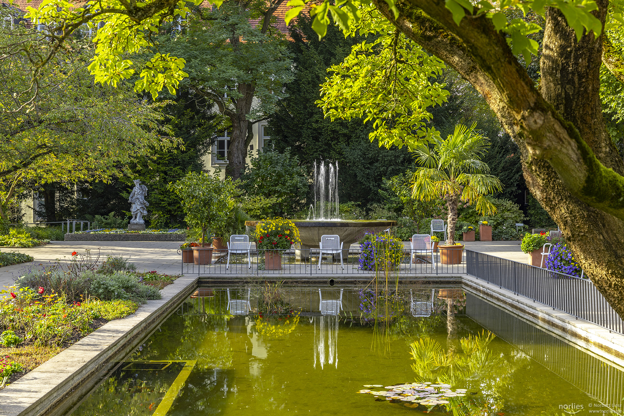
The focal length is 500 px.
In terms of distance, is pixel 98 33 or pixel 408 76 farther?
pixel 408 76

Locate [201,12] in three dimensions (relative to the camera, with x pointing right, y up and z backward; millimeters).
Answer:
(-5308, 9403, -24125)

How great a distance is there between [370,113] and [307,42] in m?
21.0

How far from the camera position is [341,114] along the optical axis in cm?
655

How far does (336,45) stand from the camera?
24672mm

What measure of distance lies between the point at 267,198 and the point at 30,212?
15.3 m

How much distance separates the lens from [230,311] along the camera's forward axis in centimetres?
898

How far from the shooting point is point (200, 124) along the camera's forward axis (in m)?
26.4

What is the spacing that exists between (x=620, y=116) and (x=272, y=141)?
1561 centimetres

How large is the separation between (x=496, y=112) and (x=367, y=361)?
4708 mm

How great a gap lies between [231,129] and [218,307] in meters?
19.6

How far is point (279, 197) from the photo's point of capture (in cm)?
2316

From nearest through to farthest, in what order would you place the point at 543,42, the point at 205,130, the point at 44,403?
the point at 543,42
the point at 44,403
the point at 205,130

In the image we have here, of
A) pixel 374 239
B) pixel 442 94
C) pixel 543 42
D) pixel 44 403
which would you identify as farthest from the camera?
pixel 374 239

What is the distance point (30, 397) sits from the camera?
13.7 ft

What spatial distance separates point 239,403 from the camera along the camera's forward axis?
4781mm

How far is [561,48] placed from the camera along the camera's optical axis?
2.04 meters

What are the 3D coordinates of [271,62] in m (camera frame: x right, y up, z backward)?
(-1.84, 6.65, -22.88)

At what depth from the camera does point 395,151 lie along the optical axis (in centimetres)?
2341

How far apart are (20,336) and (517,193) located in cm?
2278

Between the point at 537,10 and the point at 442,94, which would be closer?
the point at 537,10

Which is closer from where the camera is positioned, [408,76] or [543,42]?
[543,42]

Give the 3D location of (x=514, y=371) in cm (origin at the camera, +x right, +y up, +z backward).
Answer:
(234, -189, -578)
